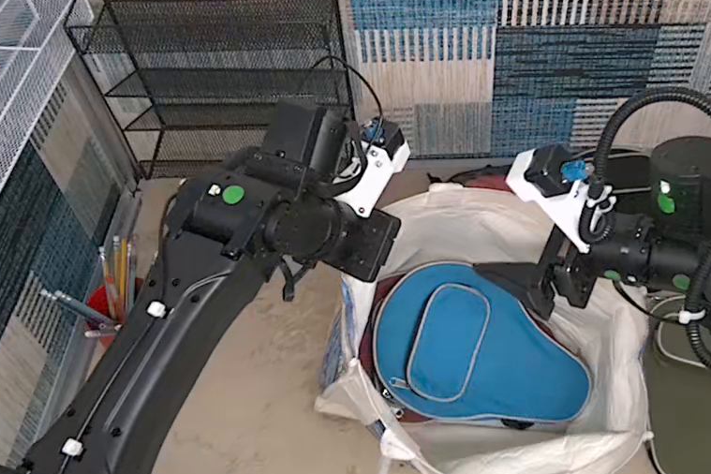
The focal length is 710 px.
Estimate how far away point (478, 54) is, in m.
1.108
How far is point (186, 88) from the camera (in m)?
1.129
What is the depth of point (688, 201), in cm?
50.8
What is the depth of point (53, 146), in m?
1.041
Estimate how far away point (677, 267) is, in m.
0.550
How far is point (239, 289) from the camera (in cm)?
48.3
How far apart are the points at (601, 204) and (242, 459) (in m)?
0.607
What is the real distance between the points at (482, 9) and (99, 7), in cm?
52.6
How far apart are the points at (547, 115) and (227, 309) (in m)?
0.831
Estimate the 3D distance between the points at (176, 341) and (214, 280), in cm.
4.6
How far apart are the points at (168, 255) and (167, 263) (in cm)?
0.7
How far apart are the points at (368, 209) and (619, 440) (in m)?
0.338
